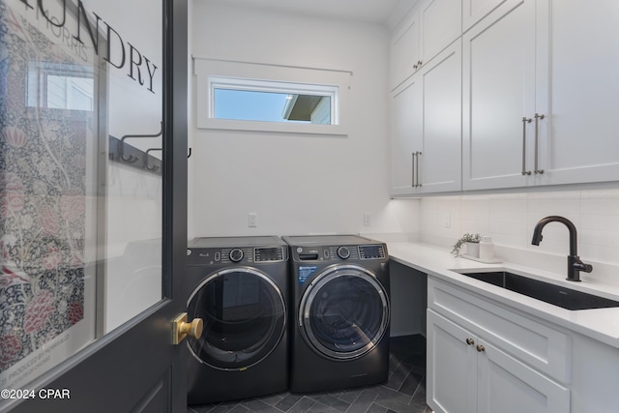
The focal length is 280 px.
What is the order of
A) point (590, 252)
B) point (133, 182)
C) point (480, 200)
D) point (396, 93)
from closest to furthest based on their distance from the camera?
1. point (133, 182)
2. point (590, 252)
3. point (480, 200)
4. point (396, 93)

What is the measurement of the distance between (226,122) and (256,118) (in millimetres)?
270

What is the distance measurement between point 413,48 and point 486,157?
122 centimetres

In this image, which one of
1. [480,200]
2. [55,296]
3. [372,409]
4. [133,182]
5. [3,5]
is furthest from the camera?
[480,200]

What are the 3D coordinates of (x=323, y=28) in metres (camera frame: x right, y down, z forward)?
(0.13, -1.62, 2.53)

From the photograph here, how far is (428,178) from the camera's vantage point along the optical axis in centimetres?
204

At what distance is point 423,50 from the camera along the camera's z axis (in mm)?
2102

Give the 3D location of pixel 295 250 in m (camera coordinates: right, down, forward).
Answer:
(-0.09, 0.30, 1.88)

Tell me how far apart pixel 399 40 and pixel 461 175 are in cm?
147

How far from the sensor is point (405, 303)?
105 inches

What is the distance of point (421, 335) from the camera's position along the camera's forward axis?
105 inches

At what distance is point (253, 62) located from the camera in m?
2.41

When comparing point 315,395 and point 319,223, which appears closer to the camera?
point 315,395

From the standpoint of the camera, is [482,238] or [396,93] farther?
[396,93]

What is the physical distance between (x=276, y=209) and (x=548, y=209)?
6.15ft

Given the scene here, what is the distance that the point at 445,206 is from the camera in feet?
7.88

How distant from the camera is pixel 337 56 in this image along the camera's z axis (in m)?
2.57

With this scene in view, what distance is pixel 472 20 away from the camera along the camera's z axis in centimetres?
161

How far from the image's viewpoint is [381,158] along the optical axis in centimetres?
267

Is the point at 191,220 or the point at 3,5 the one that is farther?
the point at 191,220

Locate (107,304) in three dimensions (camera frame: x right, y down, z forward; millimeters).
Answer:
(-482, 233, 666)

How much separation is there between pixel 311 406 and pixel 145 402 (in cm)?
141

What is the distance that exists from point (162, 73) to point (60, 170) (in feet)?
1.34
